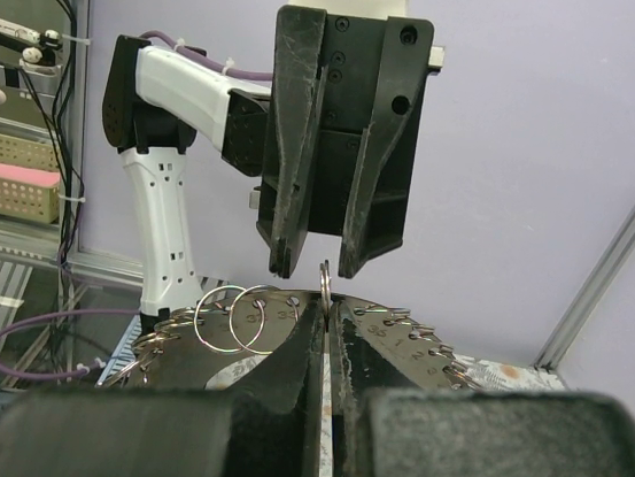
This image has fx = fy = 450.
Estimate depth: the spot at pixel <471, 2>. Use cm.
That's 68.6 cm.

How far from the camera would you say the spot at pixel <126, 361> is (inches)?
Maybe 25.3 in.

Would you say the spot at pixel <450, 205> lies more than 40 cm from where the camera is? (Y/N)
Y

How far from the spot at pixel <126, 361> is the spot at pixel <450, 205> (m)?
They're about 0.602 m apart.

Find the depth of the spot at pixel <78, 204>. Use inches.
Depth: 31.4 in.

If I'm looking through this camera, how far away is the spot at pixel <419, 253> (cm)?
The spot at pixel <419, 253> sits about 87.3 cm away.

